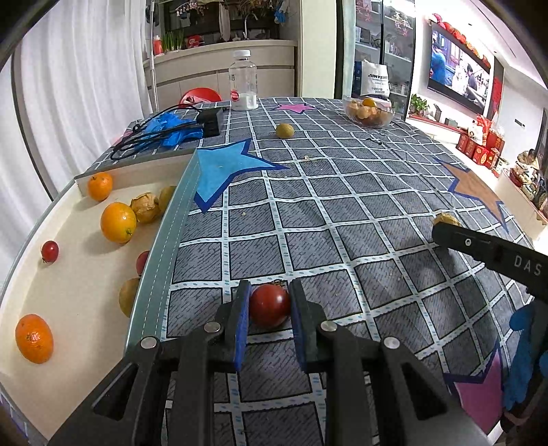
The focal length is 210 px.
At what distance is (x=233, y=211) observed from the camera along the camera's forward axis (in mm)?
179

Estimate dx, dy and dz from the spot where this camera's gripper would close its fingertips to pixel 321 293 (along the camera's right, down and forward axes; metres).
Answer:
(0.032, 0.001, -0.008)

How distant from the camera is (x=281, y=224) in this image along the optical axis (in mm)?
164

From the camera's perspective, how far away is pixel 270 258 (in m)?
0.143

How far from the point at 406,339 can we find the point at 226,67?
5.307 ft

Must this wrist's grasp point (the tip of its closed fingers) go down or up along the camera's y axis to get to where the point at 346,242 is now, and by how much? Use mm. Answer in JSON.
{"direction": "up", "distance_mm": 29}

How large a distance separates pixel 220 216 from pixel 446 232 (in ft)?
0.615

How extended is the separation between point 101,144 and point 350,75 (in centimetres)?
160.9

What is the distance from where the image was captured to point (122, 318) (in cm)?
10.5

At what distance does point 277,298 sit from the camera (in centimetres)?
10.2

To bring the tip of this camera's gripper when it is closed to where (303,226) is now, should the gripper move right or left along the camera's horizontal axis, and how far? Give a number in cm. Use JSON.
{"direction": "right", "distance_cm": 2.7}

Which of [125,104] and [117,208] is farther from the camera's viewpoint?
[125,104]

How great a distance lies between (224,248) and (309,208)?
0.257 feet

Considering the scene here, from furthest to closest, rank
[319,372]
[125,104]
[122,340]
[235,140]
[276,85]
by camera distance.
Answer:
[276,85] → [125,104] → [235,140] → [122,340] → [319,372]

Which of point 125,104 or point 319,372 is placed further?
point 125,104

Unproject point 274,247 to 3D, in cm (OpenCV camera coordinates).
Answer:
(0.4, 0.9, 14.9)

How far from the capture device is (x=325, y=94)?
1.241 meters

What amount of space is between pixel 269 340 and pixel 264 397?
33 millimetres

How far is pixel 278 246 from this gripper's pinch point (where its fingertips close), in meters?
0.033

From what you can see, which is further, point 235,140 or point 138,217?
point 235,140

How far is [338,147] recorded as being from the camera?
10.65 inches

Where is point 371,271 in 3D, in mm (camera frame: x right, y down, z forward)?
(70, 25, 131)

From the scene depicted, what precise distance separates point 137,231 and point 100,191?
10.0 cm

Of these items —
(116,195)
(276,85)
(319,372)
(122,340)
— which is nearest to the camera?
(319,372)

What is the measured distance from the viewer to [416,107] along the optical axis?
1.693 m

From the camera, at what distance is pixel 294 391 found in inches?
3.29

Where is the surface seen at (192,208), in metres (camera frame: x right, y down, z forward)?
(-0.070, -0.024, 0.184)
